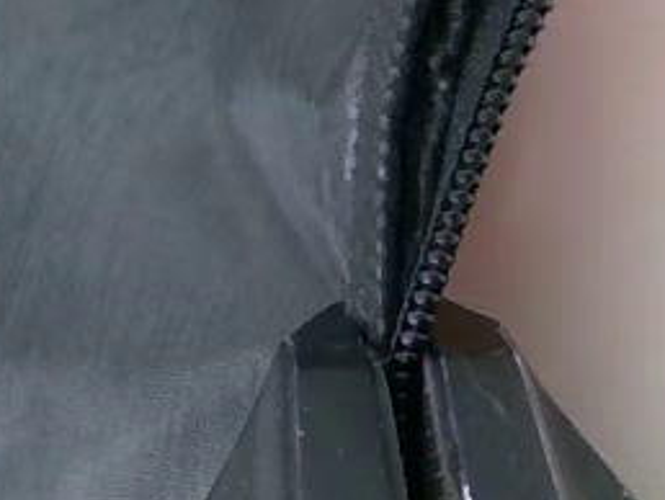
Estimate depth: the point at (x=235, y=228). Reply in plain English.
The picture puts the point at (x=235, y=228) at a depth of 0.117 m.

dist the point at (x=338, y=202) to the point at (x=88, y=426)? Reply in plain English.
The real-world distance between the point at (x=338, y=202) and the point at (x=88, y=426) is approximately 0.062 m.

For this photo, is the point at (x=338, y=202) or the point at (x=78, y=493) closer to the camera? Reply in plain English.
From the camera's viewpoint, the closer of the point at (x=338, y=202) and the point at (x=78, y=493) is the point at (x=338, y=202).

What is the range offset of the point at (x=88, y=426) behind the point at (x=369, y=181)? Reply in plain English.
Along the optical axis, the point at (x=88, y=426) is offset behind the point at (x=369, y=181) by 0.051 m.

